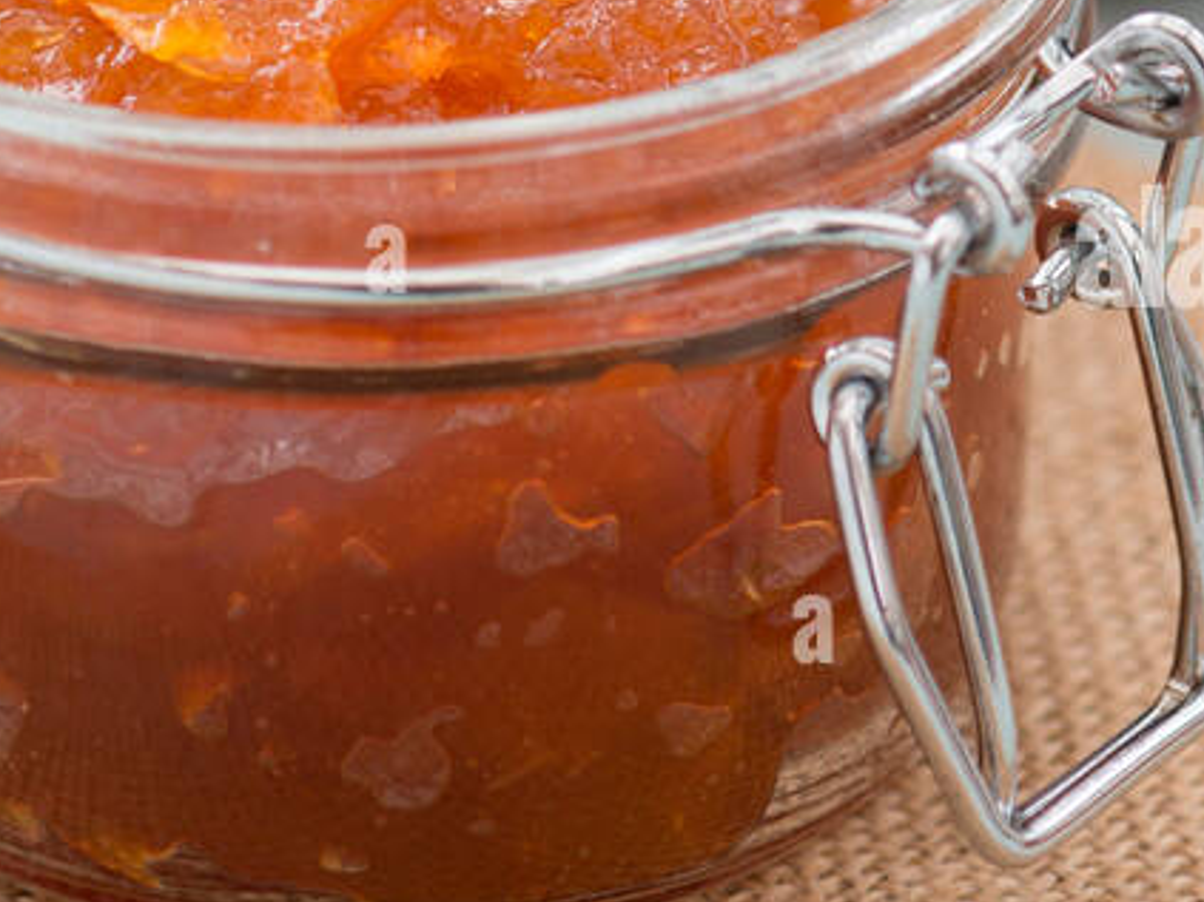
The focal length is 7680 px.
In camera coordinates, the metal wire bail clasp at <1174, 394> has a depth of 46.7 cm.
